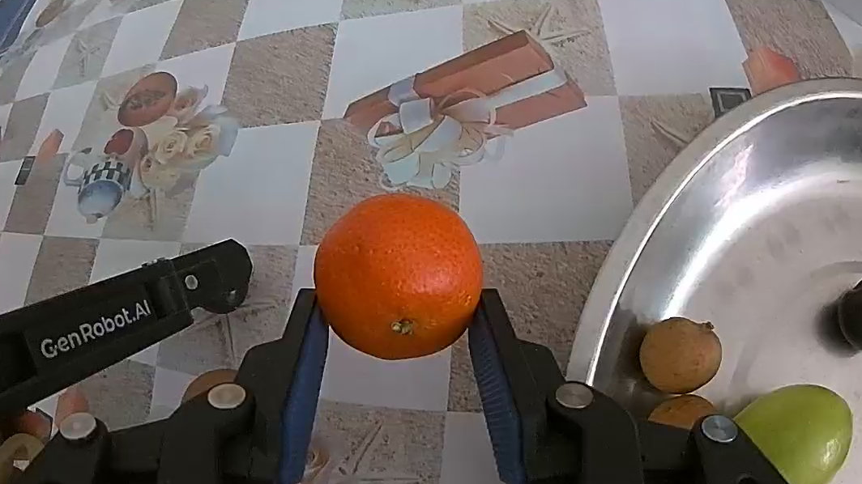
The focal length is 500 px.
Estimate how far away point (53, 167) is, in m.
0.29
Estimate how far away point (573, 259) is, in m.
0.17
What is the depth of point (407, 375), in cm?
16.5
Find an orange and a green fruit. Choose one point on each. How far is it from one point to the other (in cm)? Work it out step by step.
Orange: pixel (397, 268), depth ≈ 9.9 cm
Green fruit: pixel (780, 421), depth ≈ 9.1 cm
Offset in the image plane ≈ 11.5 cm
Depth offset = 9.9 - 9.1 = 0.8 cm
Straight-line distance = sqrt(offset in the image plane^2 + depth offset^2) = sqrt(11.5^2 + 0.8^2) = 11.5 cm
